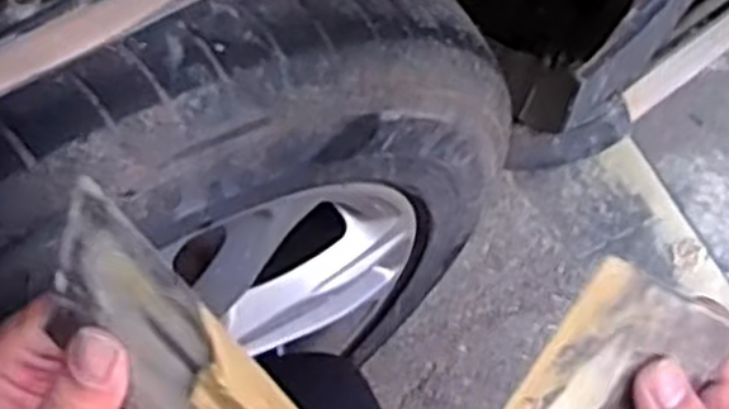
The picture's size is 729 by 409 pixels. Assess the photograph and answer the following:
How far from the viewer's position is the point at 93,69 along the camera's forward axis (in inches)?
15.97

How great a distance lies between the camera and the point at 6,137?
38.8 cm

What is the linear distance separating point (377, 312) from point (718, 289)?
0.538 meters

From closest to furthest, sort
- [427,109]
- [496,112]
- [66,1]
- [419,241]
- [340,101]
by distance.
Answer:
[66,1] < [340,101] < [427,109] < [496,112] < [419,241]

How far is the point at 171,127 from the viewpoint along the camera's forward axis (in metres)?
0.418

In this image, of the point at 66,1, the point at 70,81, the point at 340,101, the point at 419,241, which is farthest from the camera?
the point at 419,241

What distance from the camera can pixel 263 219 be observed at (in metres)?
0.537

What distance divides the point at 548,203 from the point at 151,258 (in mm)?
981

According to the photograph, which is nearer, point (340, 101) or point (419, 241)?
point (340, 101)

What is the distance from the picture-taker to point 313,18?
1.529ft

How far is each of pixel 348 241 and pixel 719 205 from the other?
69.7cm

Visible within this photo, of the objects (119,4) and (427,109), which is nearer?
(119,4)

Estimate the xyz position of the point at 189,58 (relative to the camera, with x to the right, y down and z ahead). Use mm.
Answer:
(-76, -63, 425)

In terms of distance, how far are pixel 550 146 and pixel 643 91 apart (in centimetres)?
10.2

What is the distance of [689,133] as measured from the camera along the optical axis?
4.064ft

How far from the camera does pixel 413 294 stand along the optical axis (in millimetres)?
823

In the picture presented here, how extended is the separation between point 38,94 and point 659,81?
62.8 cm

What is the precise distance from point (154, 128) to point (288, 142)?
7.7cm

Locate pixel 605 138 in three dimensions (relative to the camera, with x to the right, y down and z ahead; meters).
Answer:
(0.216, -0.059, 0.864)

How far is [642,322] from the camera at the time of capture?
1.037 feet

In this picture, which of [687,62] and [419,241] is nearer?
[419,241]

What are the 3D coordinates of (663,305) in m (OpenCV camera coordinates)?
(0.098, 0.033, 0.314)

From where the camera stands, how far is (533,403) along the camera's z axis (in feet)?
1.082
